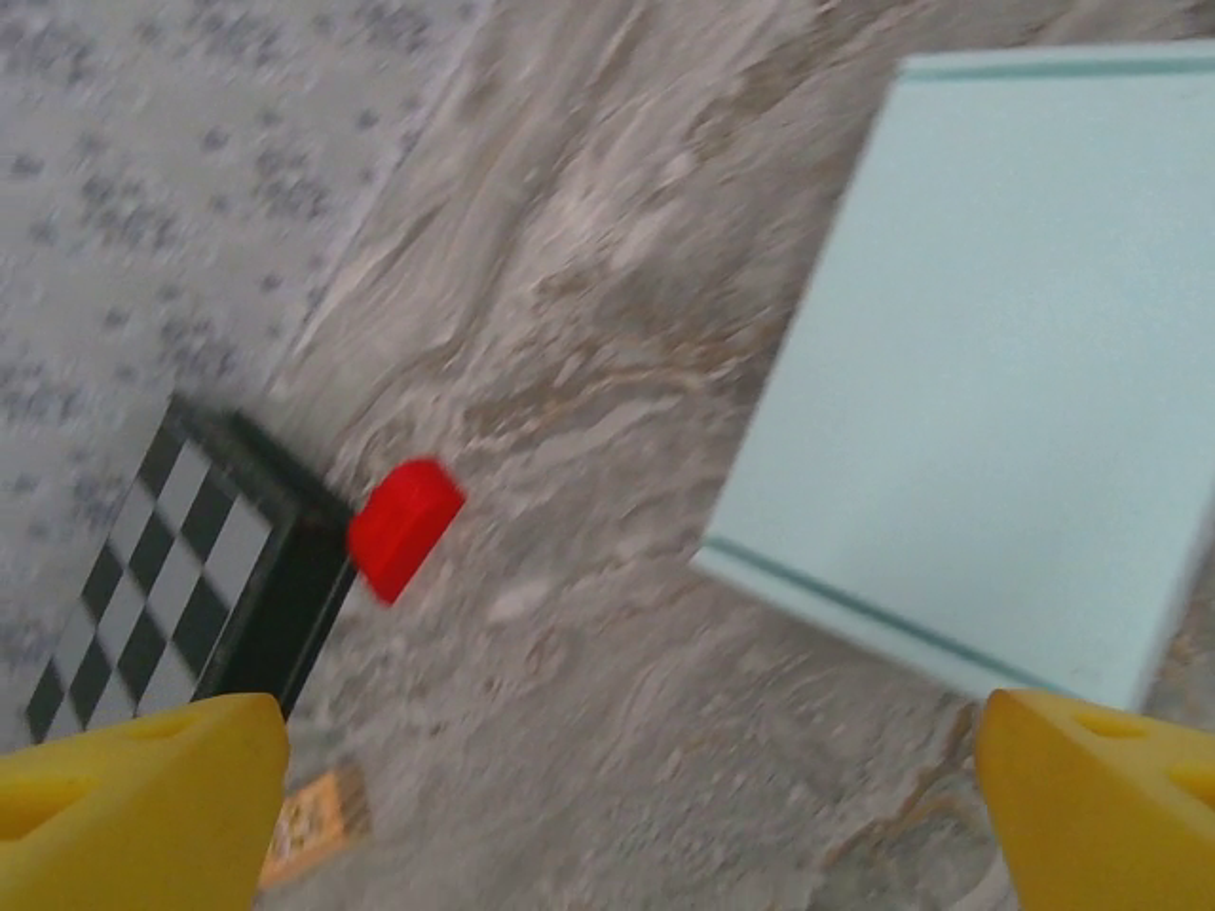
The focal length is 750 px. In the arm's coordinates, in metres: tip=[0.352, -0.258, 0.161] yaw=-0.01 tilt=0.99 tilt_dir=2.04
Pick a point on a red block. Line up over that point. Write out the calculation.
Red block: pixel (407, 513)
Spot straight below the gripper: (926, 749)
Offset right in the image ~ -0.197 m
Offset up in the image ~ 0.097 m
Image right, in the arm's axes = (cos(yaw), sin(yaw)) = (cos(-0.01), sin(-0.01)) = (1.000, -0.010)
Image up, in the arm's axes = (-sin(yaw), cos(yaw)) = (0.010, 1.000)
Move = offset right * image right + offset up * image up = -0.197 * (1.000, -0.010) + 0.097 * (0.010, 1.000) = (-0.196, 0.099) m
Target = tip + move = (0.352, -0.258) + (-0.196, 0.099) = (0.156, -0.159) m
Length of the move = sqrt((-0.196)**2 + 0.099**2) = 0.220 m
Already lined up (within 0.02 m)? 0.220 >= 0.02, so no
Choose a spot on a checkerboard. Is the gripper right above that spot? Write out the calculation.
Checkerboard: pixel (179, 617)
Spot straight below the gripper: (926, 749)
Offset right in the image ~ -0.335 m
Offset up in the image ~ 0.061 m
Image right, in the arm's axes = (cos(yaw), sin(yaw)) = (cos(-0.01), sin(-0.01)) = (1.000, -0.010)
Image up, in the arm's axes = (-sin(yaw), cos(yaw)) = (0.010, 1.000)
Move = offset right * image right + offset up * image up = -0.335 * (1.000, -0.010) + 0.061 * (0.010, 1.000) = (-0.334, 0.064) m
Target = tip + move = (0.352, -0.258) + (-0.334, 0.064) = (0.018, -0.194) m
Length of the move = sqrt((-0.334)**2 + 0.064**2) = 0.340 m
Lined up (within 0.02 m)? 0.340 >= 0.02, so no
